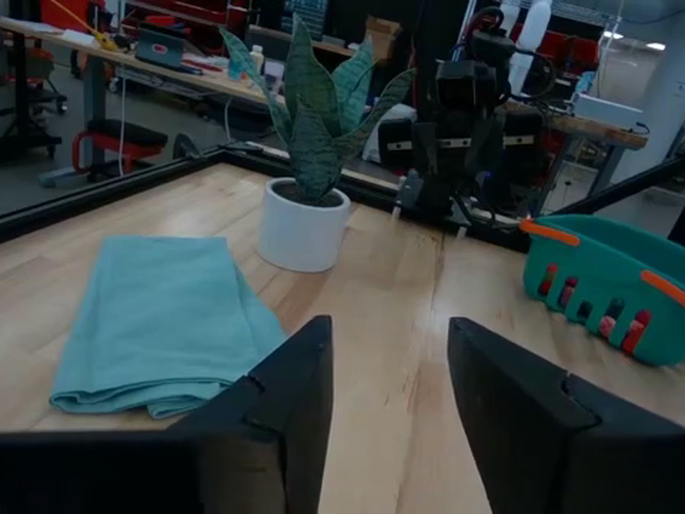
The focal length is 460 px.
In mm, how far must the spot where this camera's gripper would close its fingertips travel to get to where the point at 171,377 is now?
228

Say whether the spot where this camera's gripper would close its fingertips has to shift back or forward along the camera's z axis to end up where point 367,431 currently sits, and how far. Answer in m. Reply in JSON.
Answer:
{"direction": "forward", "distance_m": 0.203}

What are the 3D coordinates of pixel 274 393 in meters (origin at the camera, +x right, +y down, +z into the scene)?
(-0.010, 0.020, 0.068)

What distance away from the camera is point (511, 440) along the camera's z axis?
7.5 centimetres

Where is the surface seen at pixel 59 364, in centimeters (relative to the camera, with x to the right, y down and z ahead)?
(-18.6, 7.1, 30.4)

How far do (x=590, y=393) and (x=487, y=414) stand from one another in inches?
0.83

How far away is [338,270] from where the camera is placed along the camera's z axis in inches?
20.53

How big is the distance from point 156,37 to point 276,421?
8.030 feet

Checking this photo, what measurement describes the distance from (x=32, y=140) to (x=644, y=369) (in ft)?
11.72

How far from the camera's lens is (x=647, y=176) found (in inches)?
25.72

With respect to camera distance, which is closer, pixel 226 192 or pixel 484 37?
pixel 484 37

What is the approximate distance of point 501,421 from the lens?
0.08 m

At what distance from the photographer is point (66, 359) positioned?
0.29m

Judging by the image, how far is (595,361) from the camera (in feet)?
1.54

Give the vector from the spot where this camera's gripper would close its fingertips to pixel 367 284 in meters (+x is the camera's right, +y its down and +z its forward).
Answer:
(0.015, 0.010, 0.399)

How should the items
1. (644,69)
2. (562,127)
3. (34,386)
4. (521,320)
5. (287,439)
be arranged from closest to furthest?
(287,439)
(34,386)
(521,320)
(562,127)
(644,69)

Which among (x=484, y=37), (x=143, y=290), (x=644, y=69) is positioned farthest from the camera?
(x=644, y=69)

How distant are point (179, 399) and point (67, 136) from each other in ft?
12.48

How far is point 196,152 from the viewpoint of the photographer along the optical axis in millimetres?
739

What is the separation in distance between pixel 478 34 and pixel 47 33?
103.96 inches

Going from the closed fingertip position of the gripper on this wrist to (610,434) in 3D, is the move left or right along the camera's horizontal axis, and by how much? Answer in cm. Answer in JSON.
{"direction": "right", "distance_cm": 2.1}

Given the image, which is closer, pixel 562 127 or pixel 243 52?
pixel 243 52

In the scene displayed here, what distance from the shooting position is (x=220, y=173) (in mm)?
740

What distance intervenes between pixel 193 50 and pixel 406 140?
2.16 m

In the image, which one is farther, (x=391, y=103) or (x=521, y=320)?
(x=521, y=320)

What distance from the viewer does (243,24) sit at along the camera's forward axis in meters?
3.72

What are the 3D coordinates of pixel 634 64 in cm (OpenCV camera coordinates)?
(260.6, -171.6, 405.9)
